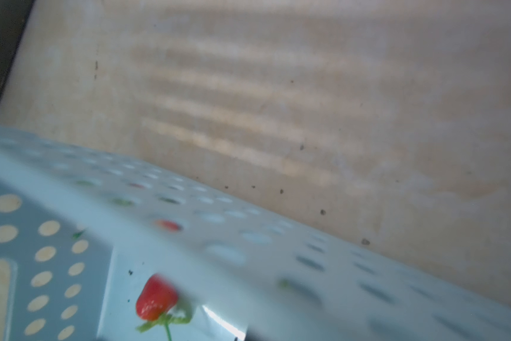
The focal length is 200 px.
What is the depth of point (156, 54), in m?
0.127
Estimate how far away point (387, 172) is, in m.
0.086
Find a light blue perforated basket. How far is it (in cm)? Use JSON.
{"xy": [65, 290], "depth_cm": 12.2}
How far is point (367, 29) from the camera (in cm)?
8.7
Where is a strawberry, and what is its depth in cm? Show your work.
Position in the image: (158, 298)
Endpoints: (142, 290), (167, 311)
Span in the image = sqrt((167 - 142)^2 + (311 - 290)^2) = 33 px
Physical span: about 1.8 cm
Distance = focal length * physical span / span in the image = 200 * 1.8 / 33 = 10.9 cm
